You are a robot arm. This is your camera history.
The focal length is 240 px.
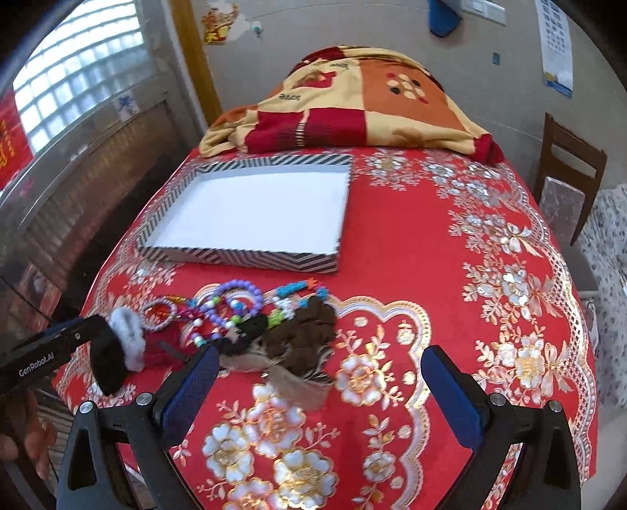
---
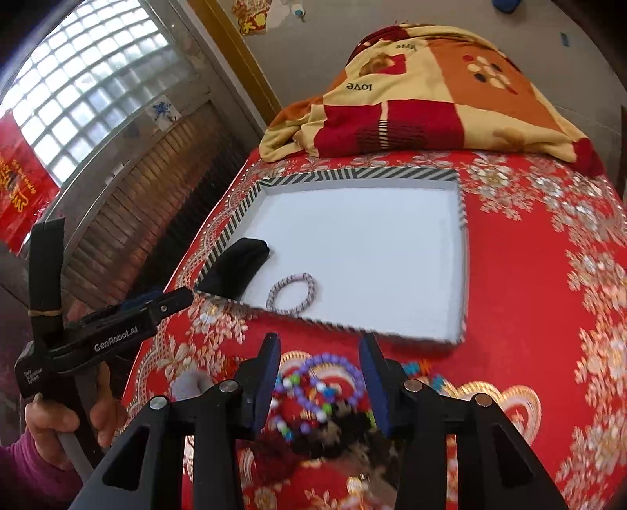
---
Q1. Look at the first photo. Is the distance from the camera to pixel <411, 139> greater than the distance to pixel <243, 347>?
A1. Yes.

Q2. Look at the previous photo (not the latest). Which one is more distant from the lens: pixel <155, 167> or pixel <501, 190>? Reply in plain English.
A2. Pixel <155, 167>.

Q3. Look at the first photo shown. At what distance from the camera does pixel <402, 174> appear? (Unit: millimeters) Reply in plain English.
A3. Somewhere near 385 millimetres.

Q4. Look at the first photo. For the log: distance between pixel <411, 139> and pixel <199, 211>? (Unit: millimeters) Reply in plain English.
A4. Straight line: 443 millimetres.

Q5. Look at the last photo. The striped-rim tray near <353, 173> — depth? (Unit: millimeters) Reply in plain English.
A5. 324 millimetres.

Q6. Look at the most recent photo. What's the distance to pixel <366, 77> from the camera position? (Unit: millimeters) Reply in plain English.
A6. Close to 369 millimetres.

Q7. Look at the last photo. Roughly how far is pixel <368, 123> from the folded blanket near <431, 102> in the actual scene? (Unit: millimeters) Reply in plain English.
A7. Somewhere around 130 millimetres.

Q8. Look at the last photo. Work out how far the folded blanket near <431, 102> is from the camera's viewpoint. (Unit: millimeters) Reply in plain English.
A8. It's roughly 310 millimetres from the lens.

